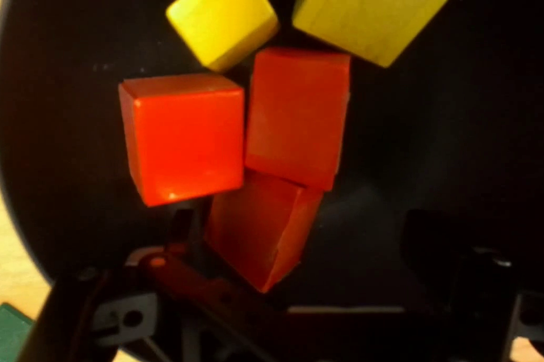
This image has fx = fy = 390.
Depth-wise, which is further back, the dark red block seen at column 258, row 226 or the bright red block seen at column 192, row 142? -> The dark red block.
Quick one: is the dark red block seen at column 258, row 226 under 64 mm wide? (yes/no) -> Yes.
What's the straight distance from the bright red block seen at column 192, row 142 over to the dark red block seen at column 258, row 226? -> 1.6 in.
